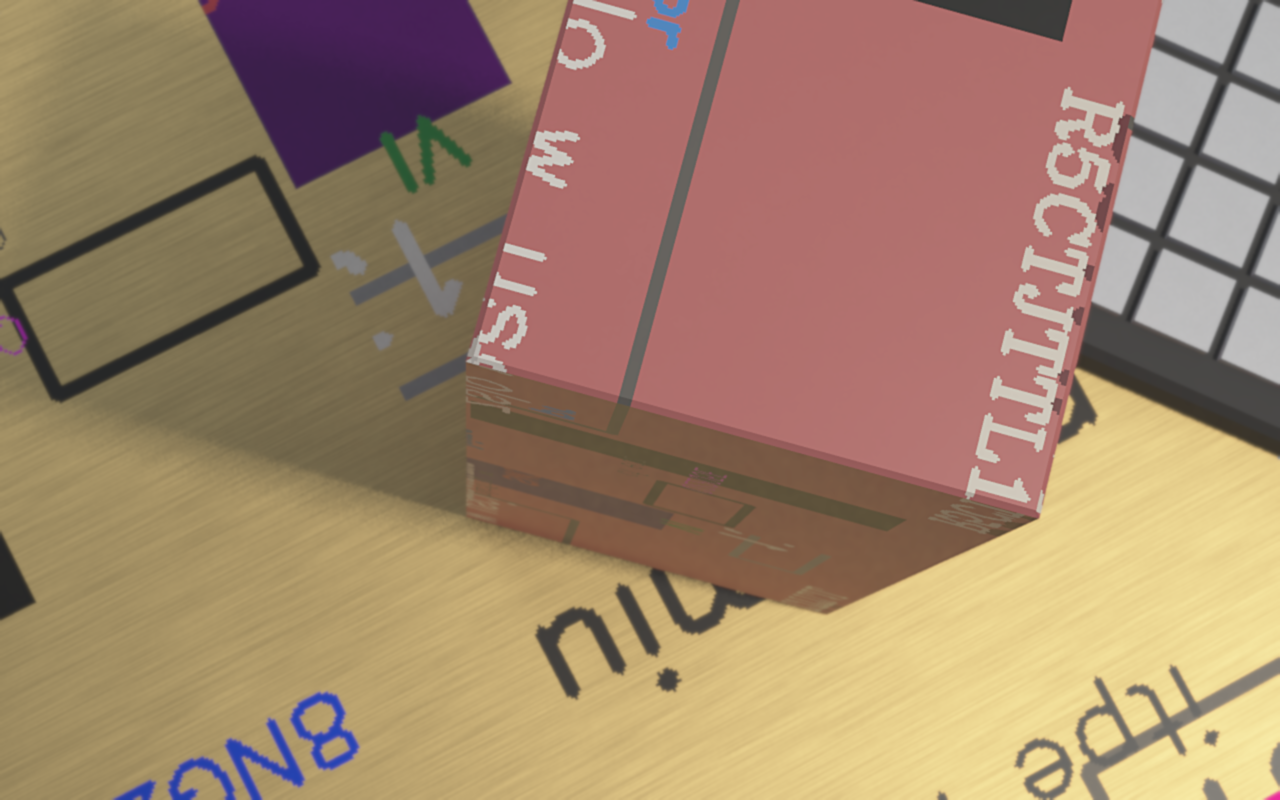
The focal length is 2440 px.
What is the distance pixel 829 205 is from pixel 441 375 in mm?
194

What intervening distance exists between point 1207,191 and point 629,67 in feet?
0.70

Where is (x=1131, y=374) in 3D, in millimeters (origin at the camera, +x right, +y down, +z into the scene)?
(99, -5, 492)

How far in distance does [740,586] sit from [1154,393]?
0.09 meters

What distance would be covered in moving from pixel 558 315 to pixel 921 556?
90 mm

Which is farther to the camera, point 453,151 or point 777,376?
point 453,151

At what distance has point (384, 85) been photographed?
503 millimetres

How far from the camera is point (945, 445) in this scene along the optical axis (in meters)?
0.31

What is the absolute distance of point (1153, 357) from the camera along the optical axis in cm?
49.1

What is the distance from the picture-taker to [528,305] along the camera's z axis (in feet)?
1.01

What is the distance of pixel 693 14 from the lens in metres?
0.32

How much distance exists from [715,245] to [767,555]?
12.1 cm

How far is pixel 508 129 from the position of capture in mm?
503

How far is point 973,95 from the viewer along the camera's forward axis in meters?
0.32

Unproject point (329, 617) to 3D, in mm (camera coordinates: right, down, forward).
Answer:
(-62, 43, 485)

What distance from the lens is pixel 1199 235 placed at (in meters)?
0.49

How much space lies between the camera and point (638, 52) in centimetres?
31.3

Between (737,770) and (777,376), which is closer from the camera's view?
(777,376)

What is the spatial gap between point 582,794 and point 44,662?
0.11m

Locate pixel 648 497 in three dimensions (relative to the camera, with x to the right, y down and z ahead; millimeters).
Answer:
(1, 15, 387)
